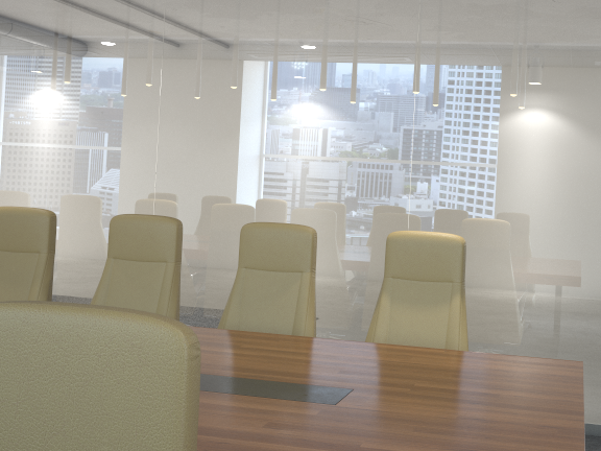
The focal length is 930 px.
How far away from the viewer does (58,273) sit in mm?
7508

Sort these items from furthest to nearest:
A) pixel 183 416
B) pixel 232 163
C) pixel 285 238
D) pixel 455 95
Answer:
pixel 232 163 > pixel 455 95 > pixel 285 238 > pixel 183 416

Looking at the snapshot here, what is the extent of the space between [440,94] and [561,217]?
1.23 metres

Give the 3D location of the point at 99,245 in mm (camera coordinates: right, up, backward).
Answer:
(-1565, -154, -7401)

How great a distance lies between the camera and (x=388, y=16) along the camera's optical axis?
6672 millimetres

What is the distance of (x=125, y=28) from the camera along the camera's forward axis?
23.9ft

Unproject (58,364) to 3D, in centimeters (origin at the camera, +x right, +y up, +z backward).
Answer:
(-39, -23, -156)

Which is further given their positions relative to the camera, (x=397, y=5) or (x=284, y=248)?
(x=397, y=5)

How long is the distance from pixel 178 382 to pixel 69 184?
6.21 metres

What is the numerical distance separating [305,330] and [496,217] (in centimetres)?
213

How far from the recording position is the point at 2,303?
1607 millimetres

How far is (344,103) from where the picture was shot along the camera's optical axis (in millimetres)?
6788

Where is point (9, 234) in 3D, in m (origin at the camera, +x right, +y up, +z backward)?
(-1.70, -0.05, -5.57)

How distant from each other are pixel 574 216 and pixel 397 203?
1.26 metres

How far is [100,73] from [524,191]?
11.2 ft

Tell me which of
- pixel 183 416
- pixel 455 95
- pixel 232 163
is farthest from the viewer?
pixel 232 163

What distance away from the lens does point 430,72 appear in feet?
21.6

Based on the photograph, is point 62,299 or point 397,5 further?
point 62,299

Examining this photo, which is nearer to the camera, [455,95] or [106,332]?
[106,332]

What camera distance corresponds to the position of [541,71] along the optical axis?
20.9 ft

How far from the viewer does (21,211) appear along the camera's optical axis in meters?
5.55

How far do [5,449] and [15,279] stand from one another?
13.5 ft

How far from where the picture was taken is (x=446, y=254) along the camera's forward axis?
4.89 meters
